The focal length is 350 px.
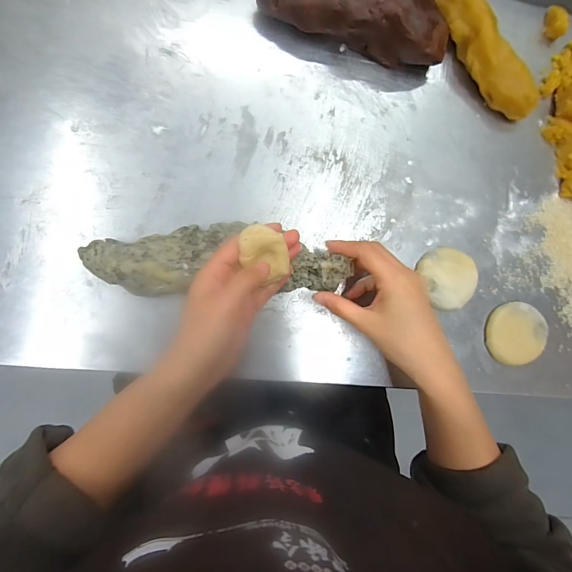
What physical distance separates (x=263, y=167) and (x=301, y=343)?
18.9 cm

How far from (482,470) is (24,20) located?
598 mm

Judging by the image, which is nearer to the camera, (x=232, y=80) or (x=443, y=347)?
(x=443, y=347)

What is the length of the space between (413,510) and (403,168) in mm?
311

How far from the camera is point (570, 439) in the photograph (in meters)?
1.340

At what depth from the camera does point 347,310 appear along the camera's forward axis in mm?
310

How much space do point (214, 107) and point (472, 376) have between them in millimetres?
398

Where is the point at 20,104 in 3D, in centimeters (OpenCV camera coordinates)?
(-26.2, -18.0, 34.2)

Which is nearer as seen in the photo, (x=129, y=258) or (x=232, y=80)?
(x=129, y=258)

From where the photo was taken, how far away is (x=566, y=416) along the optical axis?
4.388 ft

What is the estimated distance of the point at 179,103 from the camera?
1.159 feet

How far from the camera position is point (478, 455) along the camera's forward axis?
0.289 m

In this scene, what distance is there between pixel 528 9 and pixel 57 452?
2.065 feet

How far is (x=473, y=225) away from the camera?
0.375 metres

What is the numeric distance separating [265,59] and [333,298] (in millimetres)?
262

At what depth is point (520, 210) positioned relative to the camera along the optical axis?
0.378 metres

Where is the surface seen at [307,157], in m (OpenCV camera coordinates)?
(0.023, -0.137, 0.363)

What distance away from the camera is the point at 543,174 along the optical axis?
38.4cm

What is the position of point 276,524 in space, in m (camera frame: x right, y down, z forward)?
(-0.005, 0.125, 0.189)

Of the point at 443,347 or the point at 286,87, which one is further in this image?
the point at 286,87

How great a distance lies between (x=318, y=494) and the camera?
242 mm
